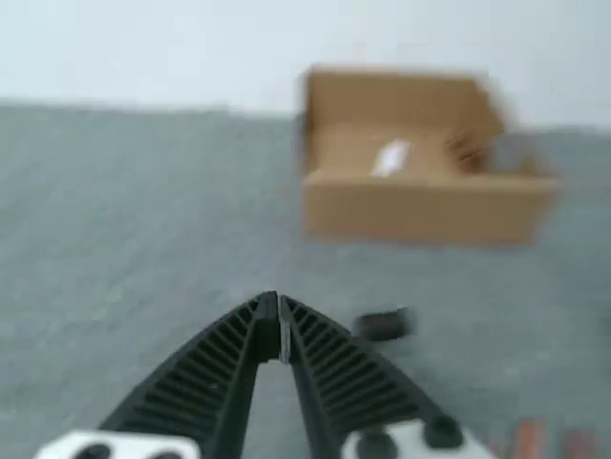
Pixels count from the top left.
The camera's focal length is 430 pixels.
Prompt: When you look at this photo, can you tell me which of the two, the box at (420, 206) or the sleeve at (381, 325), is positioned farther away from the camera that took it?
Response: the box

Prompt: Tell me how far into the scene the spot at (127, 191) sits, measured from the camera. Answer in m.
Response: about 0.380 m

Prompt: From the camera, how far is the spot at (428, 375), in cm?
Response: about 27.0 cm

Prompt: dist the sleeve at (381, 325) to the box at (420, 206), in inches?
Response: about 4.0 in

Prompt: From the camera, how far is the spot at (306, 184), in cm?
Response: about 31.4 cm

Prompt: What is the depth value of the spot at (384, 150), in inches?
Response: about 17.3 in

